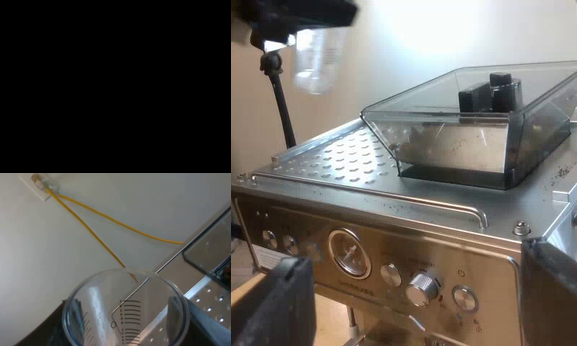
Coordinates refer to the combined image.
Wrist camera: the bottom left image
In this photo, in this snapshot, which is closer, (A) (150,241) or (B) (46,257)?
(B) (46,257)

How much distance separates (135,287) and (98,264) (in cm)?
92.9

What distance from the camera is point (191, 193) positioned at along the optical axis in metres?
1.001

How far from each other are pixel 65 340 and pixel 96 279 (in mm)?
35

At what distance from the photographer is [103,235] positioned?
3.218ft

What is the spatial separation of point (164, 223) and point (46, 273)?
0.590 m

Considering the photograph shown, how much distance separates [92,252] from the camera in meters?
1.006

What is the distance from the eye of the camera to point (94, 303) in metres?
0.119

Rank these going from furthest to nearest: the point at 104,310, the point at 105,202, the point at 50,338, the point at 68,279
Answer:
the point at 68,279 > the point at 105,202 > the point at 104,310 > the point at 50,338

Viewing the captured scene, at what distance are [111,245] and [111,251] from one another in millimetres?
29

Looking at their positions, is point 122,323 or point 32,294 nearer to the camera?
point 122,323

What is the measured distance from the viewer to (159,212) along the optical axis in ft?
3.309

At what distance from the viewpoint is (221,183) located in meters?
1.017

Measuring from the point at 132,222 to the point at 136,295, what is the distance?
2.937 ft

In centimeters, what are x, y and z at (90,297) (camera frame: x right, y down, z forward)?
(-1.5, 1.7, 11.5)

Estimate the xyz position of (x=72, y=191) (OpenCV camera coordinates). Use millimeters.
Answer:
(-177, -285, 848)

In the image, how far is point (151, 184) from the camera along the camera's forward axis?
0.936m

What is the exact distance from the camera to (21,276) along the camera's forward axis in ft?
3.107

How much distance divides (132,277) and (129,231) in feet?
2.993

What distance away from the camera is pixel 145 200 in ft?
3.153

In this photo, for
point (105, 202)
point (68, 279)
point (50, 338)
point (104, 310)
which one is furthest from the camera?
point (68, 279)

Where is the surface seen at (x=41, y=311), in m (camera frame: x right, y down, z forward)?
(-0.374, 0.226, 1.063)

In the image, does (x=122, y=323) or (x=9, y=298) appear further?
(x=9, y=298)
